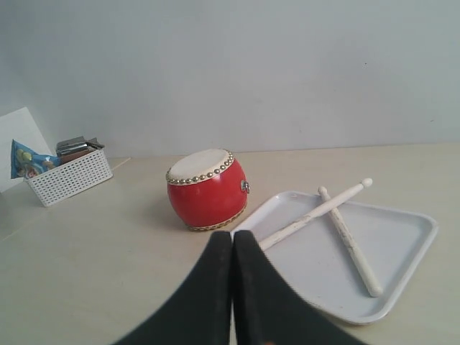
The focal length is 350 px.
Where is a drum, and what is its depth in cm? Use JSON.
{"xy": [206, 190], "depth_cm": 57.8}
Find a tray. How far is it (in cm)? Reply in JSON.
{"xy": [402, 280], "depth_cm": 38.4}
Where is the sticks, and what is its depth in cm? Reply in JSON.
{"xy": [316, 213], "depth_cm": 52.2}
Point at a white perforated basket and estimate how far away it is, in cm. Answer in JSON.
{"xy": [71, 178], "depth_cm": 101.1}
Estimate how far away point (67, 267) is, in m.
0.653
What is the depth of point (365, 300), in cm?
38.7
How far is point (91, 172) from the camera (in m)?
1.036
